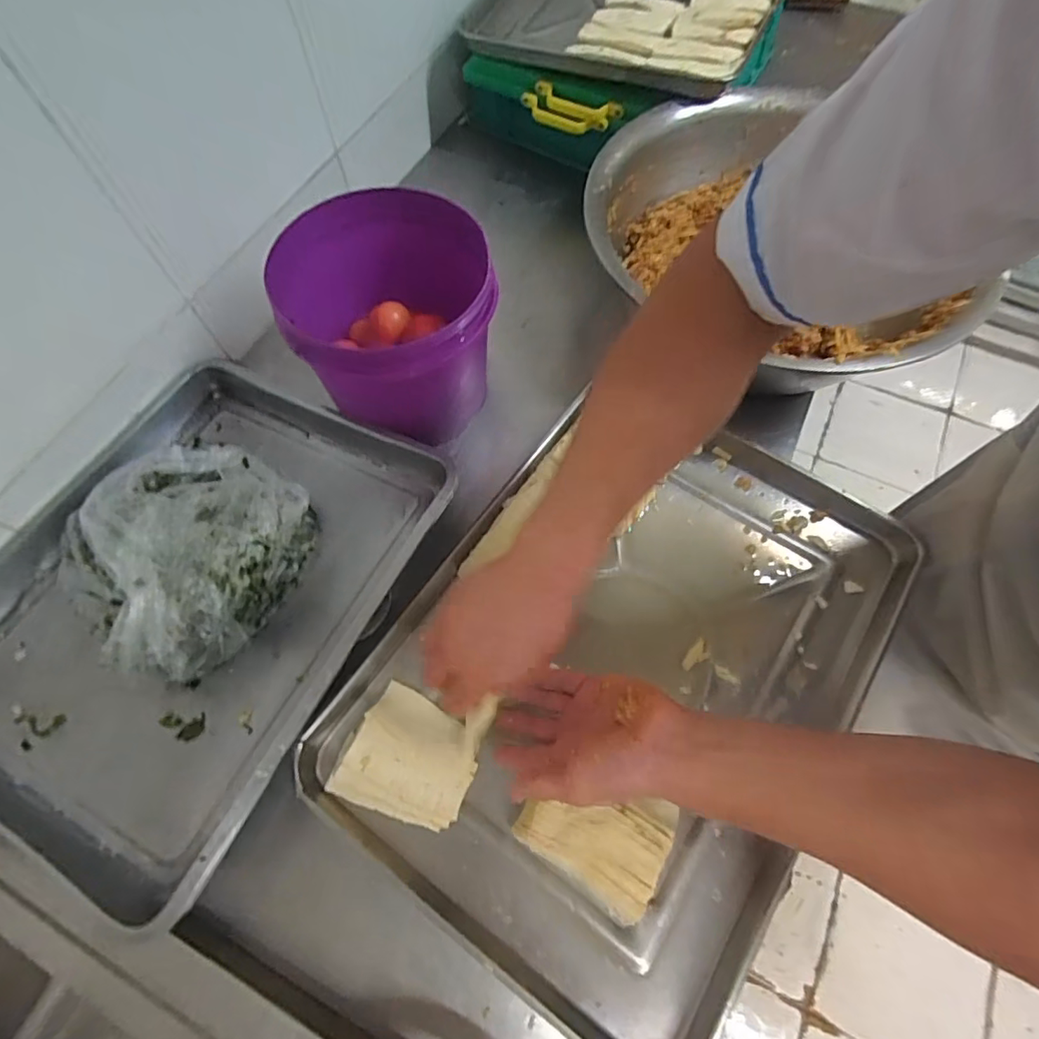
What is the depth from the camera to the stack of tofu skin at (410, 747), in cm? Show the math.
Opposite edges: (421, 693), (381, 814)
Real size parallel to the image plane ≈ 12.0 cm
Size in the image = √((421 - 381)² + (814 - 693)²) = 127 px
Focal length ≈ 550 px
Depth = focal length · real size / size in the image = 550 · 12.0 / 127 = 52.0 cm
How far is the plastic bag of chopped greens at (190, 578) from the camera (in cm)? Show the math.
Opposite edges: (62, 540), (318, 540)
Real size parallel to the image plane ≈ 25.4 cm
Size in the image = 318 - 62 = 256 px
Depth = focal length · real size / size in the image = 550 · 25.4 / 256 = 54.6 cm
